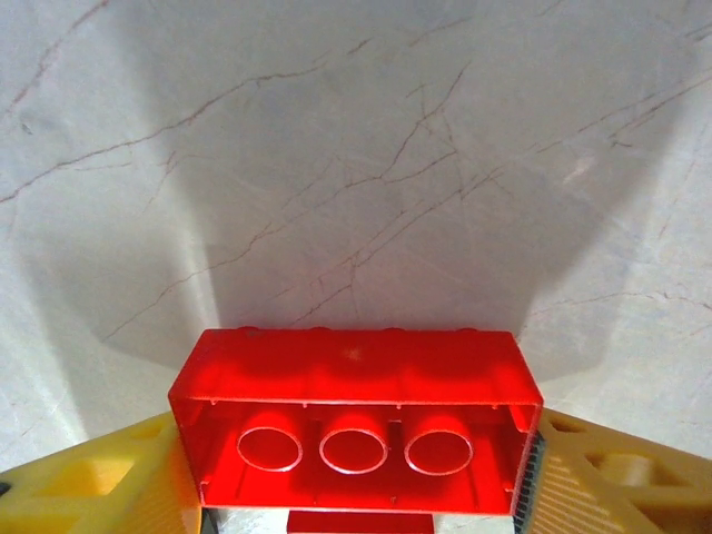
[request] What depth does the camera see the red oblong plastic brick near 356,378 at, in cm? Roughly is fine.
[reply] 8cm
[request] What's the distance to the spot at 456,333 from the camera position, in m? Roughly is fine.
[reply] 0.09m
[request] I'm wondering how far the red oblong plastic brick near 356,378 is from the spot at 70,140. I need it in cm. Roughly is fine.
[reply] 7cm
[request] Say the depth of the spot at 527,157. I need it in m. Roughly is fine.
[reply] 0.08m
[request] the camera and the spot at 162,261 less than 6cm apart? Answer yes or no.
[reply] no
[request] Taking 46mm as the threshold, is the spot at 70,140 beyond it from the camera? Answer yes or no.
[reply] yes
